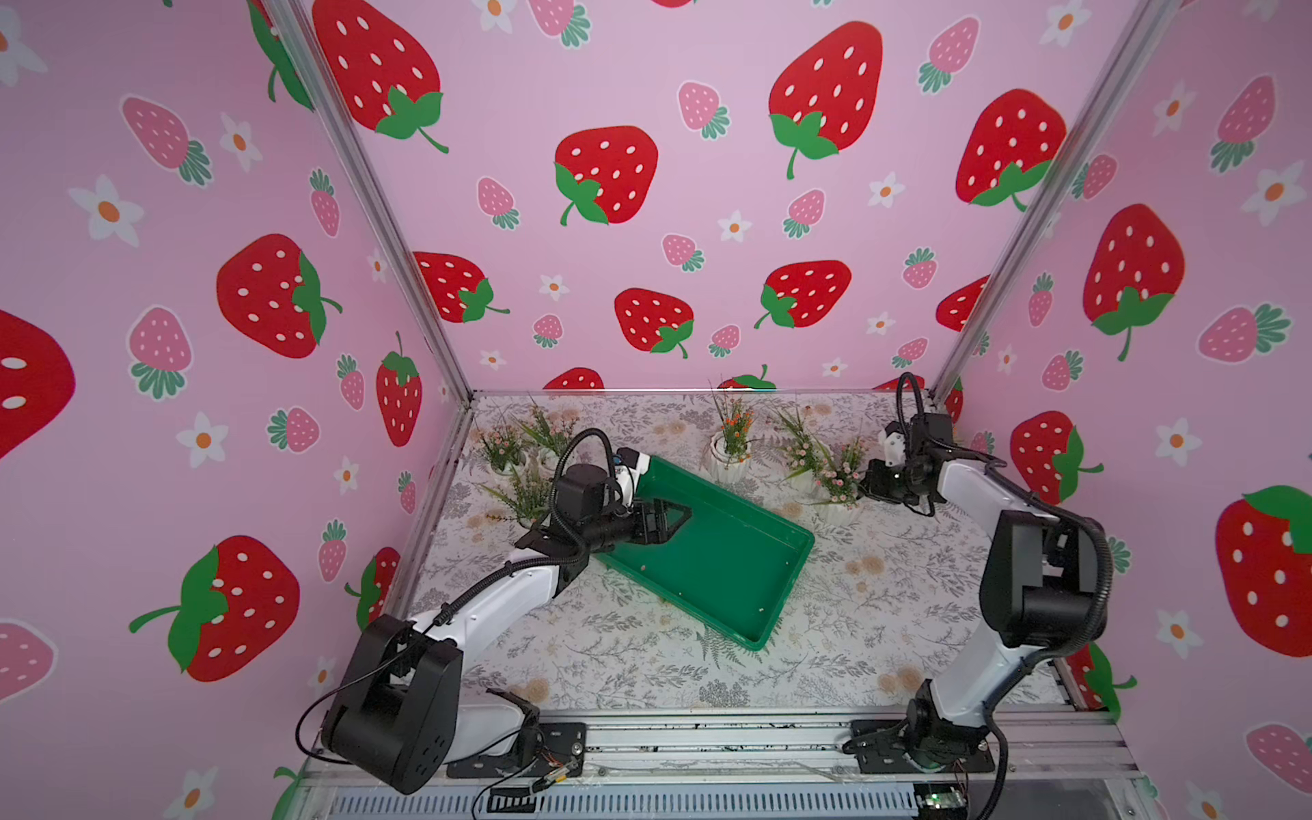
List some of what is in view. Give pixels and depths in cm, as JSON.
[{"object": "orange gypsophila pot", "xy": [730, 449], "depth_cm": 104.3}]
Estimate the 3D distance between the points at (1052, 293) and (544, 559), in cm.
98.4
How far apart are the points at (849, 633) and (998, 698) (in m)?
0.301
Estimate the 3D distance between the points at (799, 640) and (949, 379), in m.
0.767
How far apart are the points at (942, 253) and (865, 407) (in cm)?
37.1
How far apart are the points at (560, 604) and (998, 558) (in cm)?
68.8
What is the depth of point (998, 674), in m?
0.560
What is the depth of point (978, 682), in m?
0.580
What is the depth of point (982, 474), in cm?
63.9
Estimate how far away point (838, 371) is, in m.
1.236
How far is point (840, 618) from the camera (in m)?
0.886
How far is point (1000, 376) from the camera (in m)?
1.040
